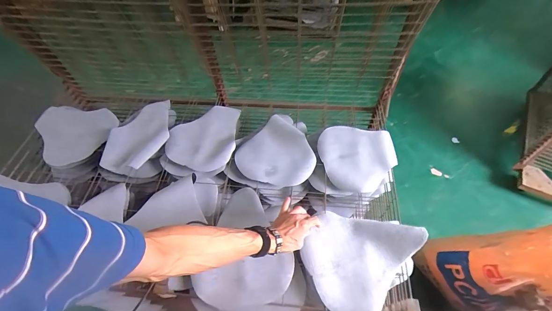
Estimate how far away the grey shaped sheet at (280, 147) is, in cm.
85.1
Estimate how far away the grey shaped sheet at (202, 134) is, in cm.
91.7
